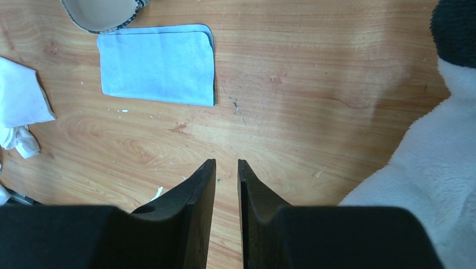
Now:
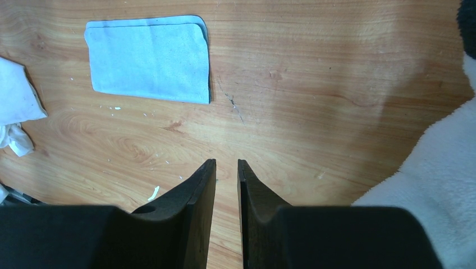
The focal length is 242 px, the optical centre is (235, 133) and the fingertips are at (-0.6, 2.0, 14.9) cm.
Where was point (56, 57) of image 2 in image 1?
[68, 62]
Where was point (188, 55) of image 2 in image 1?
[195, 60]
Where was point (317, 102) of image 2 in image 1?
[315, 104]
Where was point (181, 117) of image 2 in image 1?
[186, 119]
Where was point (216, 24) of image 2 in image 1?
[222, 32]
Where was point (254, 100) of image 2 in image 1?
[256, 103]
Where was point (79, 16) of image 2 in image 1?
[93, 24]
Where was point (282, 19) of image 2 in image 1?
[282, 29]
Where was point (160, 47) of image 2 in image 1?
[169, 53]
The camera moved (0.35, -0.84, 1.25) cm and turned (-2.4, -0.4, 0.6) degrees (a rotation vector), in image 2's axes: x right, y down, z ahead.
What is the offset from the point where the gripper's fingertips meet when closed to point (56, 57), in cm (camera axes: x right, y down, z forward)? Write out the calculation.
Match in image 1: (68, 62)
Lens distortion: small, but there's too little parallax to triangulate reliably
Depth by eye ≈ 26.9 cm
Right of the camera ≈ -20.1 cm
Down from the camera ≈ -8.5 cm
Offset = (right, down, depth) − fingertips = (-20.1, -8.5, 26.9) − (-0.6, 2.0, 14.9) = (-19.5, -10.5, 12.0) cm
Between the fingers? no
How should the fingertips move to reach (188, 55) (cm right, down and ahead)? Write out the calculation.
Match in image 1: (195, 60)
Lens distortion: small
With the camera's turn undone = (195, 60) rotated by (2.4, 0.4, -0.6) degrees = (195, 49)
Parallax in x = 195 − 188 = 7 px, too small to triangulate
Depth by eye ≈ 19.6 cm
Right of the camera = (x − centre x) × depth / focal length = (188 − 235) × 19.6 / 242 = -3.8 cm
Down from the camera = (y − centre y) × depth / focal length = (55 − 133) × 19.6 / 242 = -6.3 cm
Offset = (right, down, depth) − fingertips = (-3.8, -6.3, 19.6) − (-0.6, 2.0, 14.9) = (-3.2, -8.3, 4.7) cm
Between the fingers? no
